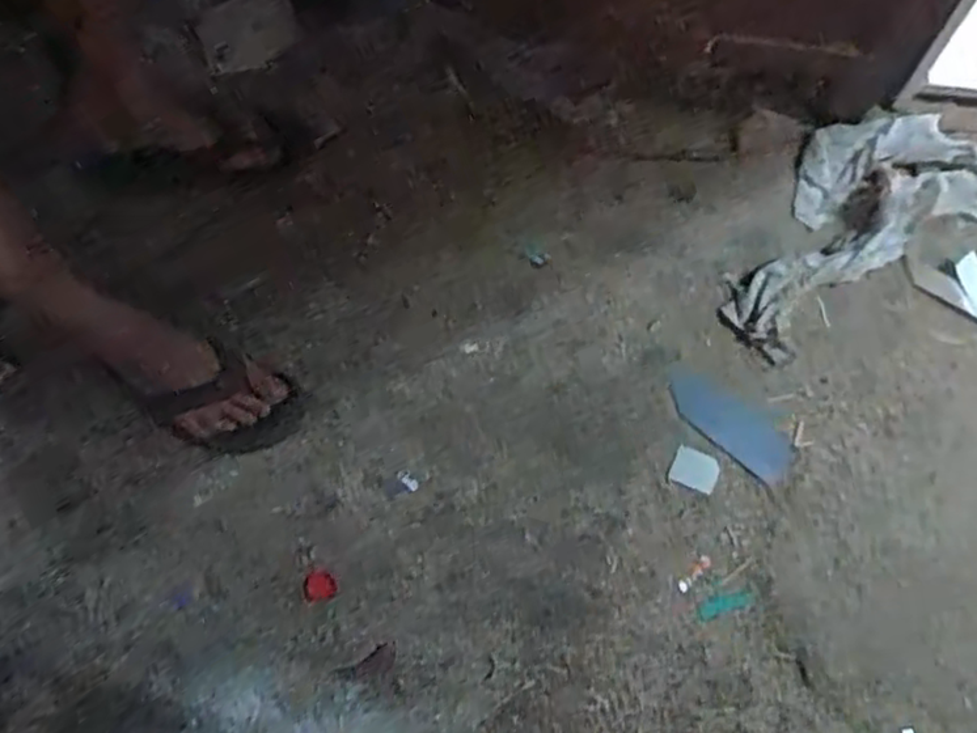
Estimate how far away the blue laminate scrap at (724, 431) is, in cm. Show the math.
Edges: (670, 374), (790, 467)
Physical size ≈ 18.3 cm
Size in pixels = √((790 - 670)² + (467 - 374)²) = 152 px
Focal length ≈ 840 px
Distance = focal length × physical size / size in pixels = 840 × 18.3 / 152 = 101.1 cm
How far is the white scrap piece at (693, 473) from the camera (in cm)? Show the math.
Edges: (672, 462), (718, 479)
Physical size ≈ 5.9 cm
Size in pixels = √((718 - 672)² + (479 - 462)²) = 49 px
Distance = focal length × physical size / size in pixels = 840 × 5.9 / 49 = 101.1 cm
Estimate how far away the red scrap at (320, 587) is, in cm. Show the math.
Edges: (303, 585), (337, 585)
Physical size ≈ 3.9 cm
Size in pixels = 337 - 303 = 34 px
Distance = focal length × physical size / size in pixels = 840 × 3.9 / 34 = 96.4 cm
